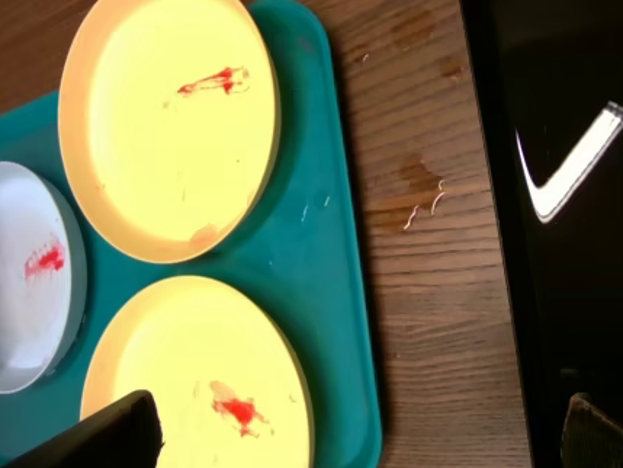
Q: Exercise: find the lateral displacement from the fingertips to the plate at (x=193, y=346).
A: I'd say 0.109 meters left.
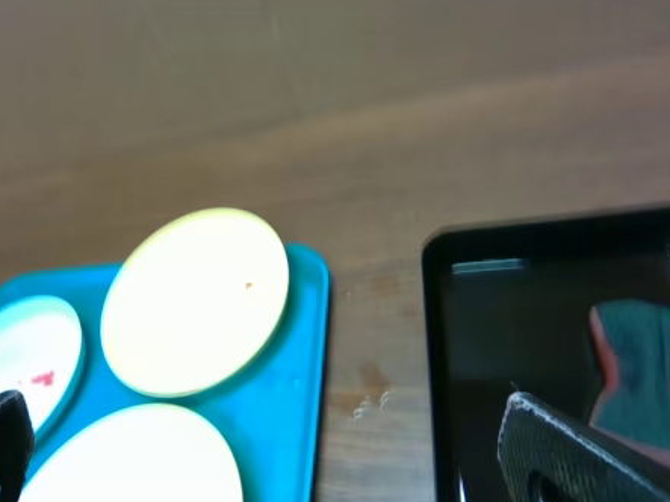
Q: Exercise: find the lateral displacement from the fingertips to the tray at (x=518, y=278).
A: I'd say 0.191 meters right.
